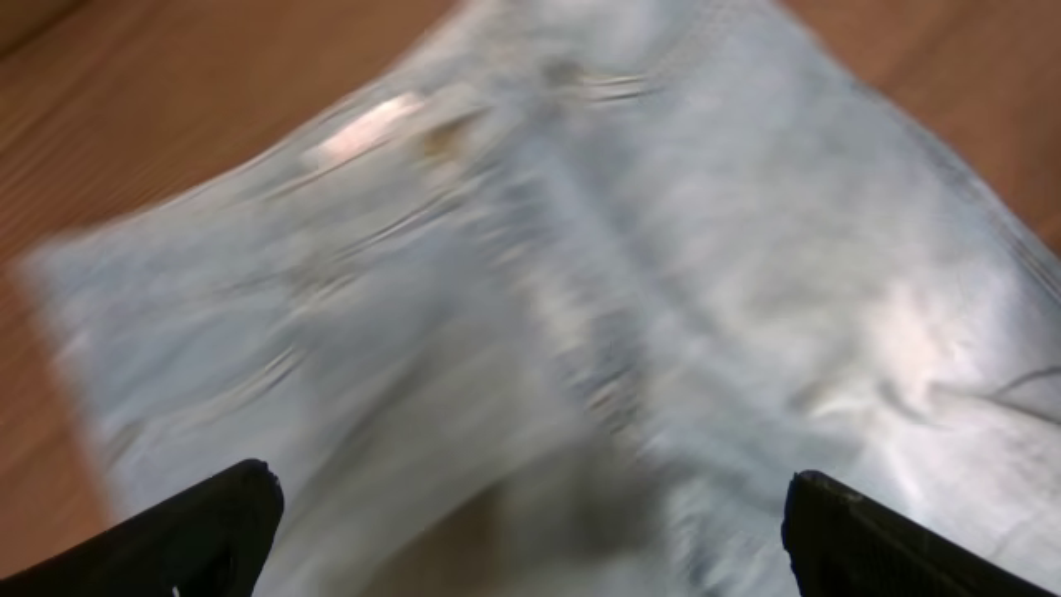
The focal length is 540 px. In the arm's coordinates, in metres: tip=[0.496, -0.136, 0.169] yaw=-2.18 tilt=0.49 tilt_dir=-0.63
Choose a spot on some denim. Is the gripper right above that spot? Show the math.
Denim: at (657, 287)
Spot straight below the gripper: (525, 381)
Error right in the image ≈ 0.066 m
Error up in the image ≈ 0.047 m
Image right, in the arm's axes = (cos(yaw), sin(yaw)) = (cos(-2.18), sin(-2.18)) = (-0.572, -0.820)
Image up, in the arm's axes = (-sin(yaw), cos(yaw)) = (0.820, -0.572)
Move = error right × image right + error up × image up = 0.066 × (-0.572, -0.820) + 0.047 × (0.820, -0.572) = (0.001, -0.081) m
Target = tip + move = (0.496, -0.136) + (0.001, -0.081) = (0.497, -0.217) m
Distance to move = √(0.001² + (-0.081)²) = 0.081 m
Lined up (within 0.02 m)? 0.081 ≥ 0.02, so no
